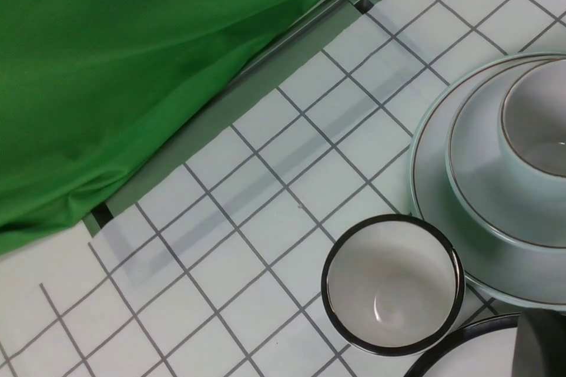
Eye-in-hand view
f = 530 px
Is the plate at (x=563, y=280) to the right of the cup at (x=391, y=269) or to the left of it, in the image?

Right.

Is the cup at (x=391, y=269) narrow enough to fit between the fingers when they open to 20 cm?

Yes.

